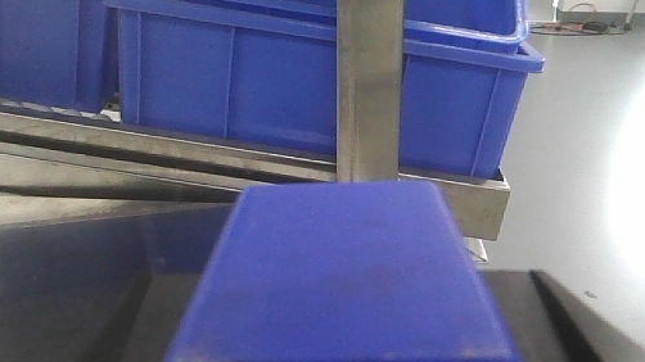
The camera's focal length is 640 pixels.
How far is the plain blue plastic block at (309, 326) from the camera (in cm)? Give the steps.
True size: about 3.9 cm
Edge pixels: (180, 326), (505, 326)
Size in pixels = 505 - 180 = 325 px
Depth = focal length * true size / size in pixels = 640 * 3.9 / 325 = 7.7 cm
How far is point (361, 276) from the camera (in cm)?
8.7
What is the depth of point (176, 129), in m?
0.771
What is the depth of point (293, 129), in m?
0.751
